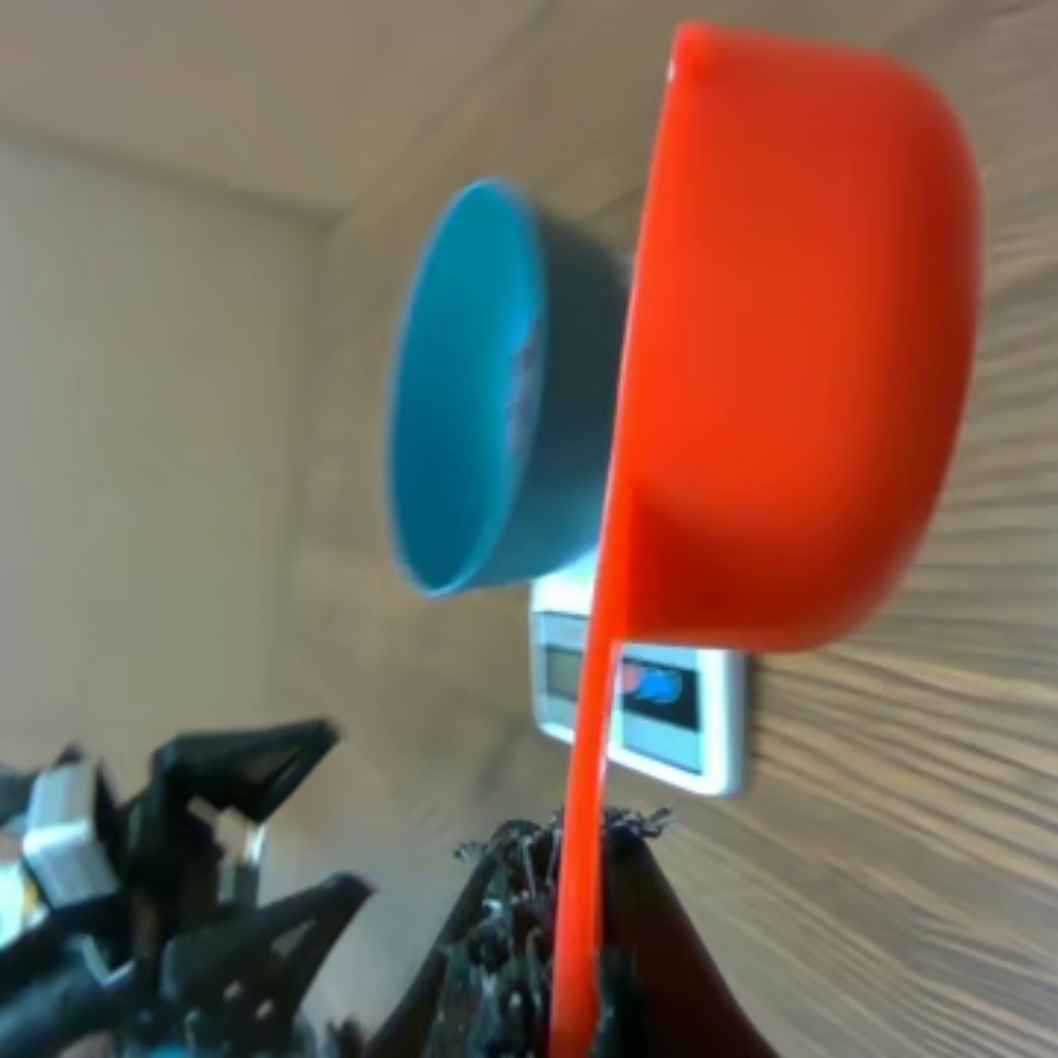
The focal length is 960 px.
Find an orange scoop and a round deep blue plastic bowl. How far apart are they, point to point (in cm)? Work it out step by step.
Orange scoop: at (806, 283), depth ≈ 9.4 cm
Round deep blue plastic bowl: at (492, 324), depth ≈ 45.4 cm
Offset in the image plane ≈ 9.9 cm
Depth offset = 45.4 - 9.4 = 36.0 cm
Total distance = sqrt(offset in the image plane^2 + depth offset^2) = sqrt(9.9^2 + 36.0^2) = 37.3 cm
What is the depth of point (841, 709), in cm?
32.0
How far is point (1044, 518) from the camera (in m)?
0.26
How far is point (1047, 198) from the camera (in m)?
0.27
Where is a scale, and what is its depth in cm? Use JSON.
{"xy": [674, 724], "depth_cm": 37.3}
